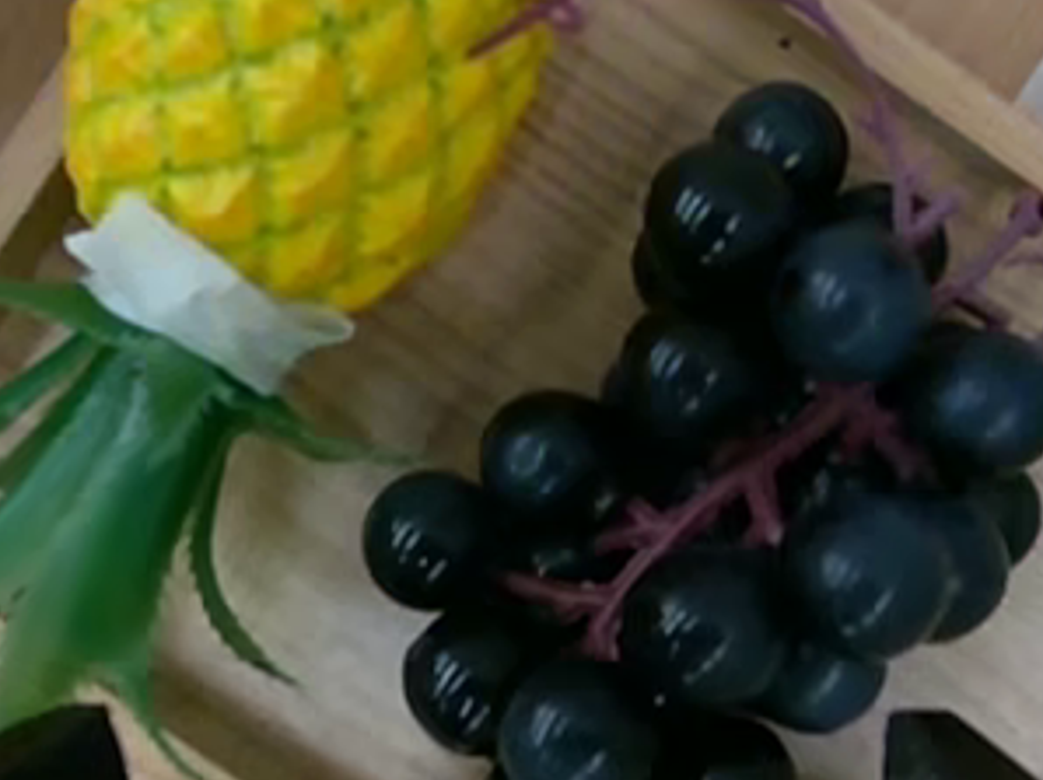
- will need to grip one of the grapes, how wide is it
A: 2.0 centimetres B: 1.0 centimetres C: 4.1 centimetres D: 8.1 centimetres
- A
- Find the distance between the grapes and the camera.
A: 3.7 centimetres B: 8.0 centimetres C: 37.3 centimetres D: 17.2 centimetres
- D
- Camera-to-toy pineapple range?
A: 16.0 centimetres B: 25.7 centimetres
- A
